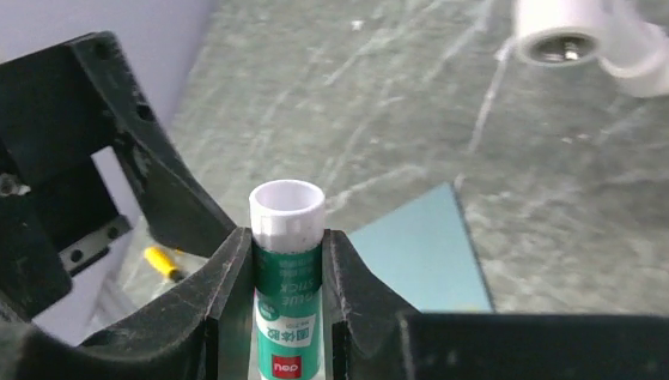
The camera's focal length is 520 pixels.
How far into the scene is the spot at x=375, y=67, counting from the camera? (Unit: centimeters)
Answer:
About 50.5cm from the camera.
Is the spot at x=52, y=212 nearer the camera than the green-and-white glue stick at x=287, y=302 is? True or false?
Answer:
False.
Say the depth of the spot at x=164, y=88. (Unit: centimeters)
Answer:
That's 77.5cm.
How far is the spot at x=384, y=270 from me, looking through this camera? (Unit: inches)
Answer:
Close to 17.4in.
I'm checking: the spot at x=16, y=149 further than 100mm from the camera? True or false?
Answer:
True.
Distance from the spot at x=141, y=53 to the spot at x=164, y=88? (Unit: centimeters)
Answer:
I'd say 6.1cm.
